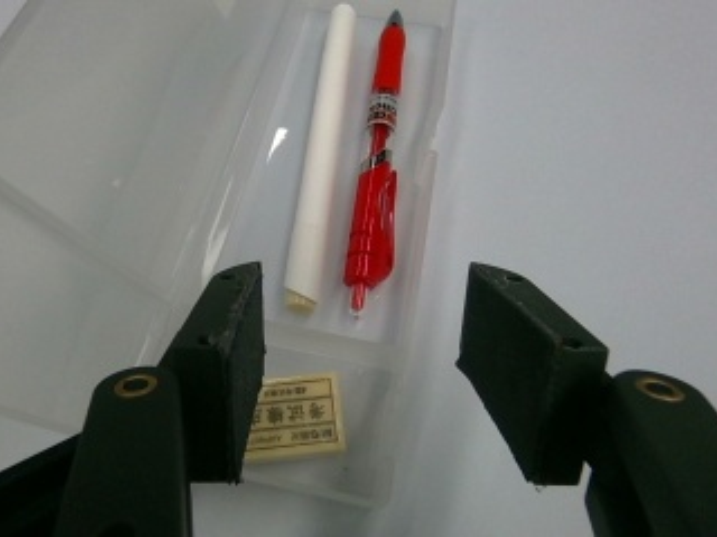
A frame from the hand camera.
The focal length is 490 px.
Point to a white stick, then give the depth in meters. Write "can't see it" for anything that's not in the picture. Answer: x=319, y=157, 0.183 m
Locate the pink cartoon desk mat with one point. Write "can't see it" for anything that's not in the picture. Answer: can't see it
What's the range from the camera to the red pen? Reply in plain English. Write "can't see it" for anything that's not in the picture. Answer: The range from the camera to the red pen is 0.178 m.
